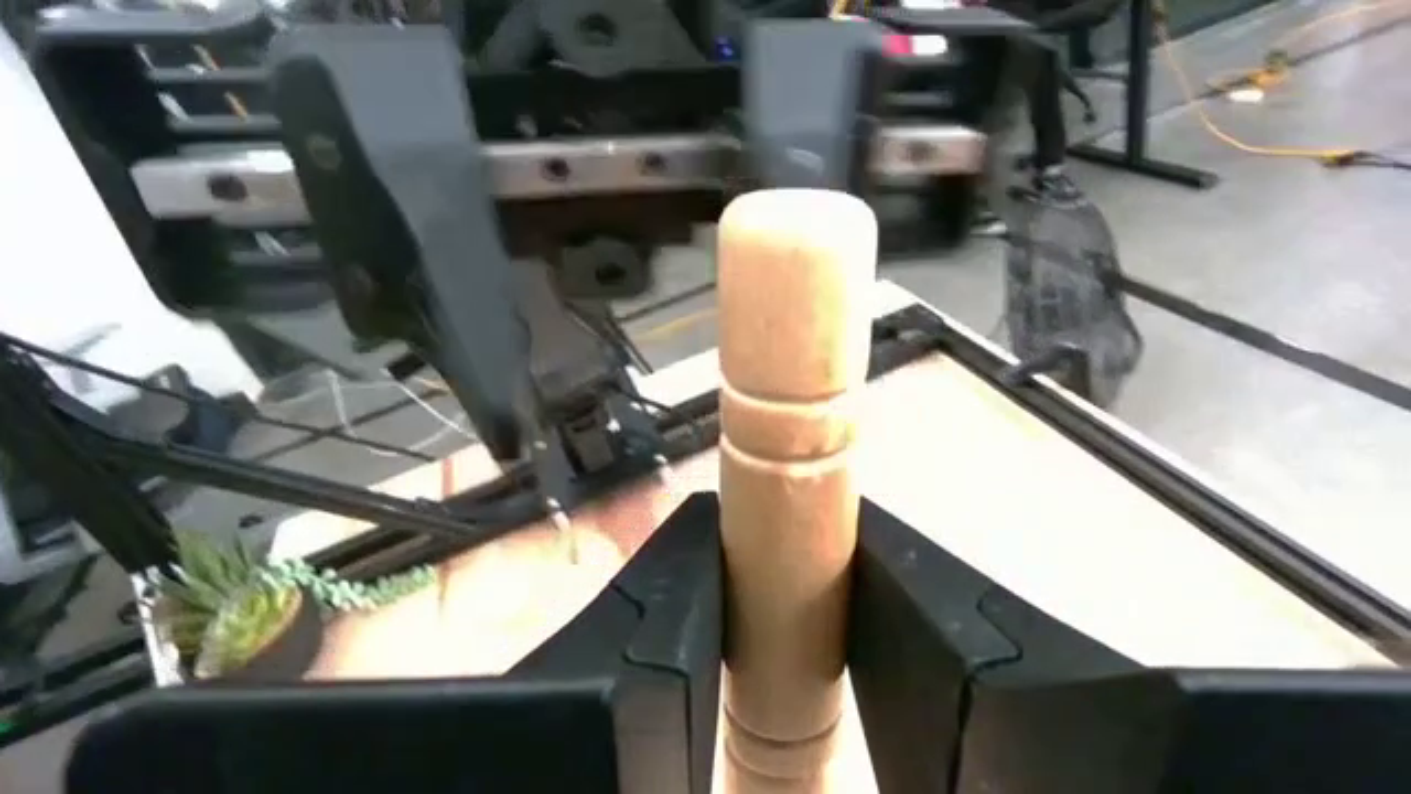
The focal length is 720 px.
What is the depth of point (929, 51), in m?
0.152
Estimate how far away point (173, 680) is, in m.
0.554
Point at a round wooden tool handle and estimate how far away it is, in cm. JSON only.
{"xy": [796, 250], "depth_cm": 7.1}
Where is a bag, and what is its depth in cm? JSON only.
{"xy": [1070, 323], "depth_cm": 166.3}
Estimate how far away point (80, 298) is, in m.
2.563
